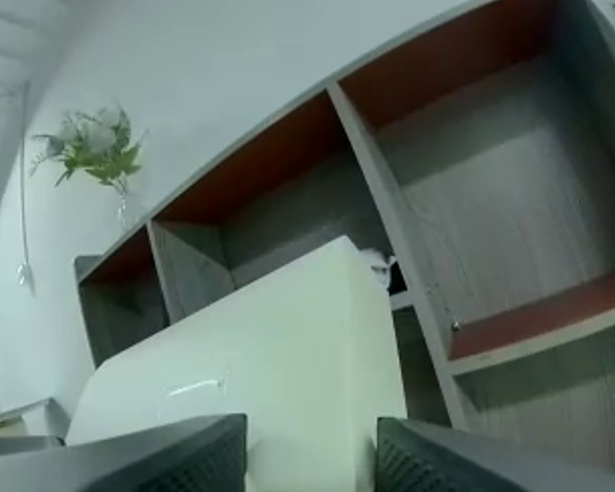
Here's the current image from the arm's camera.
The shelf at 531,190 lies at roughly 29.5 centimeters from the camera.
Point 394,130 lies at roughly 37.5 centimeters from the camera.
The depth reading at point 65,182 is 93.8 centimeters.
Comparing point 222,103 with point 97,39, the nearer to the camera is point 222,103.
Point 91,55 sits 90.3 centimeters from the camera.
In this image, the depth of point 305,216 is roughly 43.7 centimeters.
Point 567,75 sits 26.5 centimeters from the camera.
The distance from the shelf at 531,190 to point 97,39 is 138.1 centimeters.
